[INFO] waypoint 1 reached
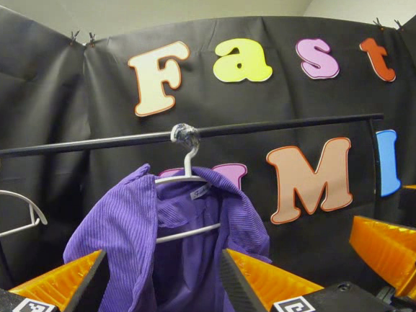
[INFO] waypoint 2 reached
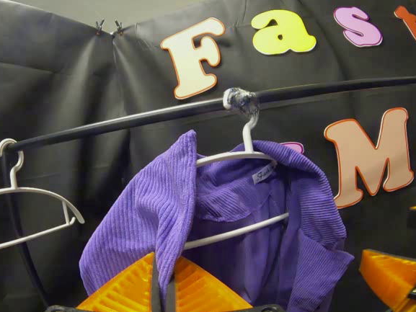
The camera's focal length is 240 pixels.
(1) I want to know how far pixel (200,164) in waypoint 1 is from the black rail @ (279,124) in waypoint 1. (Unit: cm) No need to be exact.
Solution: 42
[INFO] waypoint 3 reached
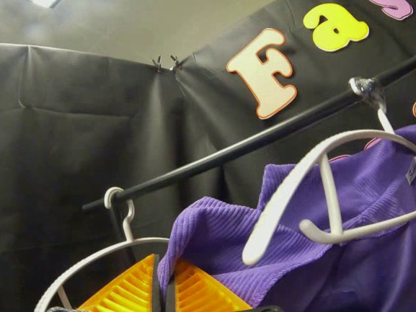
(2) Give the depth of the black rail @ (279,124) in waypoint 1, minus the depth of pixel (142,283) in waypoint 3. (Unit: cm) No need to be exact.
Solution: 27
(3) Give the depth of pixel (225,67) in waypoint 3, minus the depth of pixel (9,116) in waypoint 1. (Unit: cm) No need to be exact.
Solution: 37
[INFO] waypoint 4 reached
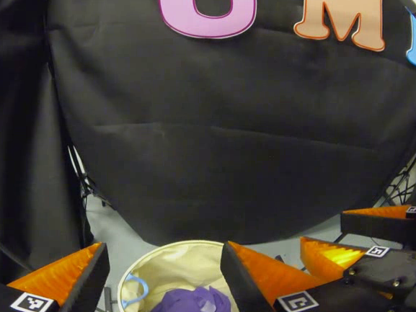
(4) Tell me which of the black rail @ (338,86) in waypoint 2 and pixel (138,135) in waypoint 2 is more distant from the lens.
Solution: pixel (138,135) in waypoint 2
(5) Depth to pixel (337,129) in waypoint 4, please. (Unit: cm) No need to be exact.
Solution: 64
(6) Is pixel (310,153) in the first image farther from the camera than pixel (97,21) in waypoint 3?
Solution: Nope
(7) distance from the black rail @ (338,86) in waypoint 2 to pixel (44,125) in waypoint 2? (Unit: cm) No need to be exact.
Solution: 73
